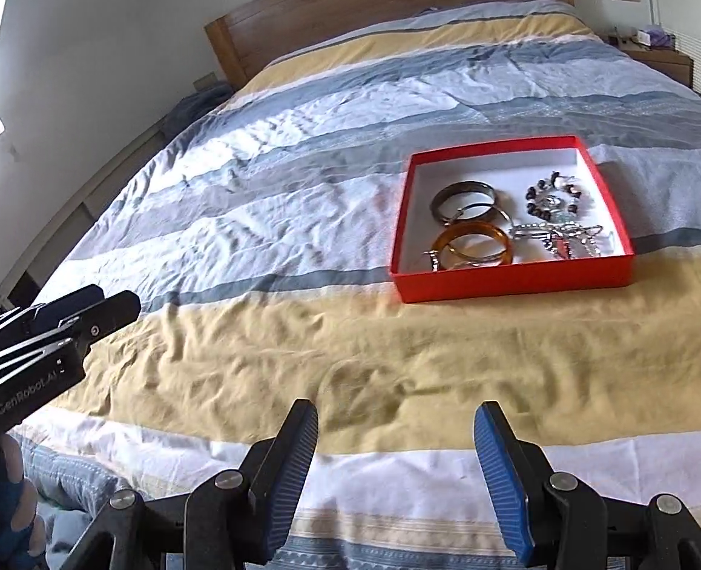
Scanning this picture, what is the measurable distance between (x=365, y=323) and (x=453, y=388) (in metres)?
0.098

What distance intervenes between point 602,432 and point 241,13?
2.205 m

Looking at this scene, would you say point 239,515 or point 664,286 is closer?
point 239,515

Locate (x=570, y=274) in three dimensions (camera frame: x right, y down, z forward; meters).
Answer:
(0.170, -0.011, 0.255)

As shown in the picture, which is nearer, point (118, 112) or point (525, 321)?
point (525, 321)

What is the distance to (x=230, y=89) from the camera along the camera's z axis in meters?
1.860

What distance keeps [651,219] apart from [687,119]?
355mm

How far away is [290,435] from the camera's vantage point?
9.7 centimetres

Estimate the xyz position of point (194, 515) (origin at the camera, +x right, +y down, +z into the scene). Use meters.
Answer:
(-0.034, 0.046, 0.062)

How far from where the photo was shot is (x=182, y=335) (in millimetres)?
405

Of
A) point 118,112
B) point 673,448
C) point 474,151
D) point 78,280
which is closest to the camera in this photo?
point 673,448

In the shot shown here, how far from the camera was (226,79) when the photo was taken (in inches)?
73.21

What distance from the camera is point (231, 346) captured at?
0.356m

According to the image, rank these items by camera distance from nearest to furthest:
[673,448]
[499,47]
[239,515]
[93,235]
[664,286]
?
[239,515] < [673,448] < [664,286] < [93,235] < [499,47]

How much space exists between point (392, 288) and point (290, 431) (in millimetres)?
253

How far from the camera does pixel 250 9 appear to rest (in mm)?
1532

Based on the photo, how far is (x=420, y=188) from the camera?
42.7cm

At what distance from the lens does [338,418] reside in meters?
0.267

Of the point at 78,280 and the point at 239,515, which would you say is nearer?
the point at 239,515

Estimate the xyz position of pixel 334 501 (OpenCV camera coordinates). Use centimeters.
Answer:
(-1.3, 13.4, 20.6)

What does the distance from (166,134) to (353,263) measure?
2.009 metres

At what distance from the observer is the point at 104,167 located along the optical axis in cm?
153.7

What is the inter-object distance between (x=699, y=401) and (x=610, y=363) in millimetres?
76
